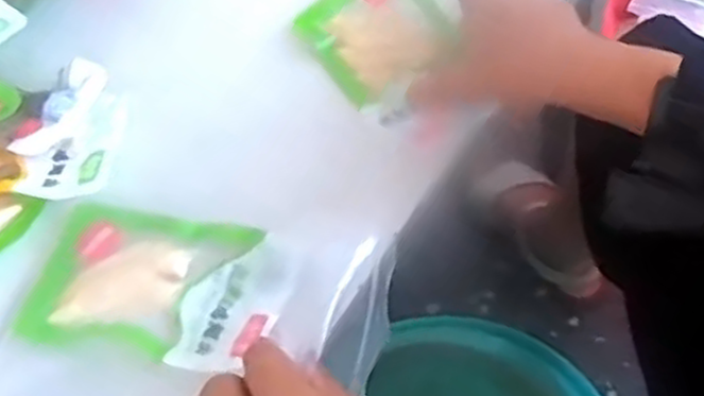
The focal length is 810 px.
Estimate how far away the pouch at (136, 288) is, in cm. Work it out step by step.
Edges: (43, 266), (281, 307)
True span ≈ 12.8 cm
Apparent span = √((281 − 43)² + (307 − 266)²) = 242 px
Depth = focal length × true span / apparent span = 810 × 12.8 / 242 = 42.8 cm
